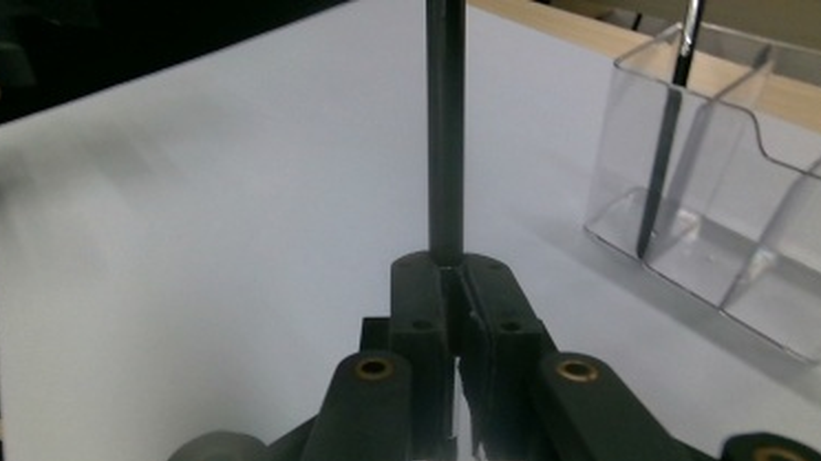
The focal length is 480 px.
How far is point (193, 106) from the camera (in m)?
0.448
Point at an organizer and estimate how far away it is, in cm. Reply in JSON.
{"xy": [760, 245], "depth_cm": 20.0}
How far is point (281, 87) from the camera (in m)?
0.453
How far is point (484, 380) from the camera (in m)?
0.079
